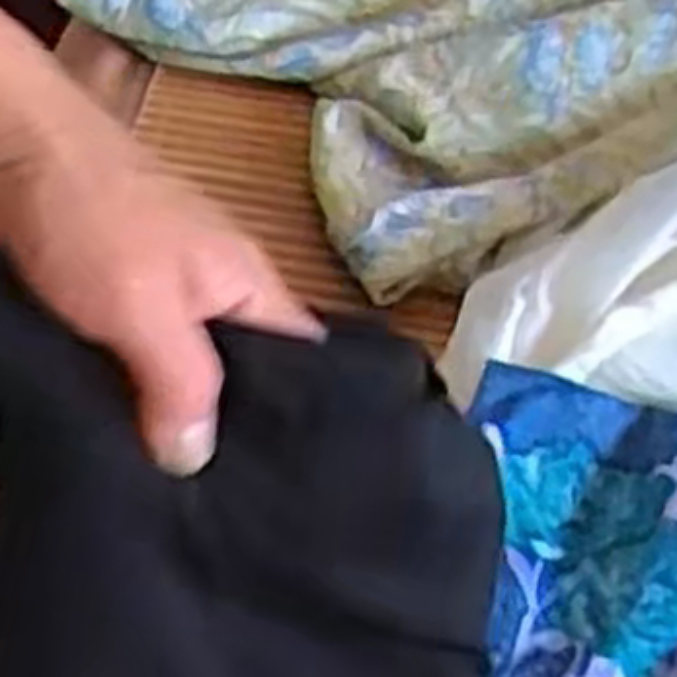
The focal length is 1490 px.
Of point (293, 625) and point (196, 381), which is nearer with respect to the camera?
point (196, 381)

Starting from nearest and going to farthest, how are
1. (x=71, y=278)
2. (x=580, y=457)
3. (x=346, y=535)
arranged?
(x=71, y=278)
(x=346, y=535)
(x=580, y=457)

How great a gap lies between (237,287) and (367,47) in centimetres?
34.0

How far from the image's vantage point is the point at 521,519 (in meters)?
0.549

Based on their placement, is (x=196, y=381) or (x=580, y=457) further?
(x=580, y=457)

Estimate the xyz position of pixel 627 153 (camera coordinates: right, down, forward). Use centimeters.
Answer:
(12.5, -8.1, 66.7)

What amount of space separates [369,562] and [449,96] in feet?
1.021

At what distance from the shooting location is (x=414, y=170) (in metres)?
0.660

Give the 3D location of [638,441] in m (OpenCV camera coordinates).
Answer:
(0.110, 0.038, 0.560)

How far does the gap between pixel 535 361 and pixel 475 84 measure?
158 millimetres

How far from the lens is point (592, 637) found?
20.37 inches

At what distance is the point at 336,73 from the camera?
0.697 metres

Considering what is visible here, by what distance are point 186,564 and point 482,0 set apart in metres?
0.394

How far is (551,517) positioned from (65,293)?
24.7 cm

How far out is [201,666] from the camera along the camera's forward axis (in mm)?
420

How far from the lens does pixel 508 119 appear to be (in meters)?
0.671

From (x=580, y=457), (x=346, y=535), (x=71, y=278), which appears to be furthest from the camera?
(x=580, y=457)

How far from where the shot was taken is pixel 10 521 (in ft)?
1.321

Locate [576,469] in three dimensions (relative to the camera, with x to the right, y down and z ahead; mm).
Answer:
(87, 48, 556)

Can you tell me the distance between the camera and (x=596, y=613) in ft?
1.717

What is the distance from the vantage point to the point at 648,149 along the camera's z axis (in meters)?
0.666

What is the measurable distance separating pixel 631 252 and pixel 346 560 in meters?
0.230

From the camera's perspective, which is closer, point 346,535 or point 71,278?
point 71,278
